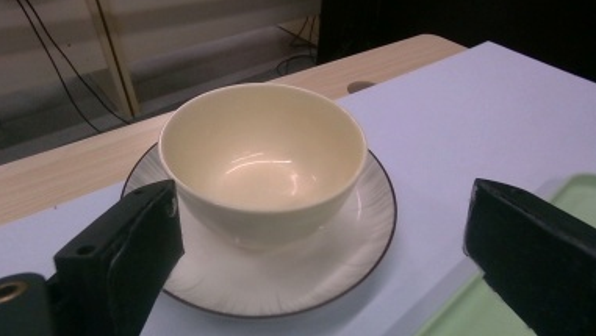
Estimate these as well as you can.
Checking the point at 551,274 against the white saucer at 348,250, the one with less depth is the point at 551,274.
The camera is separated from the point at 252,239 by 18 centimetres.
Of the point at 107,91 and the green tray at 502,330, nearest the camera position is the green tray at 502,330.
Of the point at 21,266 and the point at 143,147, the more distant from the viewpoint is the point at 143,147.
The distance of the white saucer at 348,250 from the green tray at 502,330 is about 10 centimetres.
